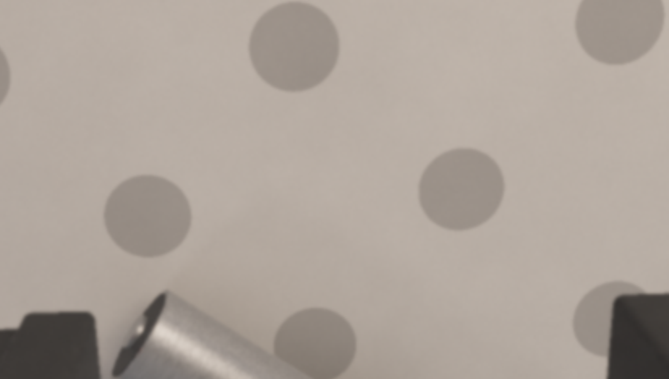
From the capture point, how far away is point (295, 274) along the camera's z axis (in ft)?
0.569

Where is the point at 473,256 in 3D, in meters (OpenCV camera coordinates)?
(0.025, 0.012, 0.176)

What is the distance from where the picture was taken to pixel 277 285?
0.174 meters

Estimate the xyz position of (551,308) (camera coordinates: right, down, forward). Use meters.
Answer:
(0.040, 0.022, 0.181)

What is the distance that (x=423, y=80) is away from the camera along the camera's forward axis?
6.50 inches

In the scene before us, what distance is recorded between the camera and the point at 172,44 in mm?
158

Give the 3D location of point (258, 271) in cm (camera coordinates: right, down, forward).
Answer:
(-1.4, 1.5, 17.2)

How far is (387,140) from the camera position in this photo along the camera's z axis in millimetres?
168

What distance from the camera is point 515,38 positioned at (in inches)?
6.48

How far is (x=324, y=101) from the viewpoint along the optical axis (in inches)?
6.47

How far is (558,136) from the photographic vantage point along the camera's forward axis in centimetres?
17.1

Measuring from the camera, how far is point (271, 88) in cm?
16.3
